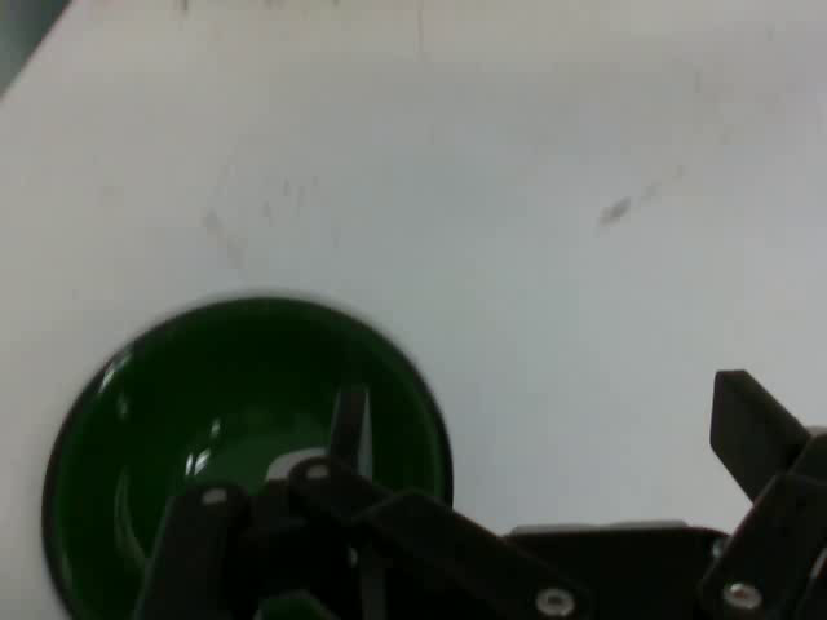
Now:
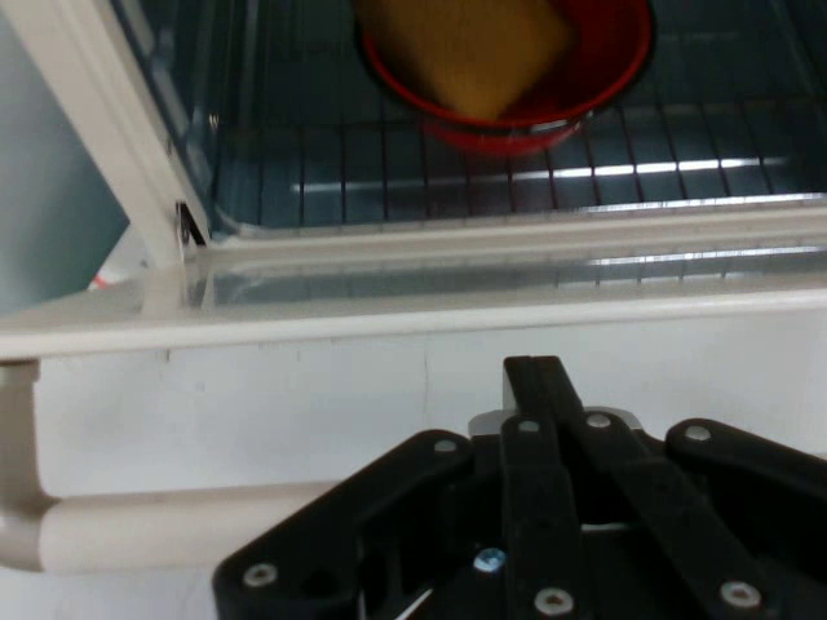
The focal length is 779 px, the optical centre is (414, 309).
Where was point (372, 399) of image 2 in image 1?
[375, 46]
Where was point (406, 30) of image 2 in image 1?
out of view
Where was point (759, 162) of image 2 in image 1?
out of view
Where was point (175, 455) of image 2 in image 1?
[203, 78]
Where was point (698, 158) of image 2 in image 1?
out of view
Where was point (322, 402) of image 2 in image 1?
[331, 46]
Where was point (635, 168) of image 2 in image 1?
out of view
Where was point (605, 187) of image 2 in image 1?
out of view
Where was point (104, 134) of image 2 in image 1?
out of view
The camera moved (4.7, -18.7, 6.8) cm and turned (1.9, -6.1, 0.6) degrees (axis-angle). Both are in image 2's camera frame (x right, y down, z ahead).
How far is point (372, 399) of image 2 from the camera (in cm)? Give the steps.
Same point in image 1: (375, 46)
Lens distortion: small
Without the rotation = (375, 46) rotated by (-1.9, 6.1, -0.6) degrees = (455, 74)
Parallax in y = 74 - 399 = -325 px
Pixels from centre = 74 - 309 = -235 px
Depth = (focal length * move down - pixels from centre * move ahead) / parallax = (779 * (-18.7) - (-235) * 6.8) / (-325) = (-14567.3 - (-1598)) / (-325) = -12969.3 / (-325) = 39.9 cm
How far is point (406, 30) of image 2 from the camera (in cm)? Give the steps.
Same point in image 1: out of view, so can't triangulate
Depth: about 41.3 cm
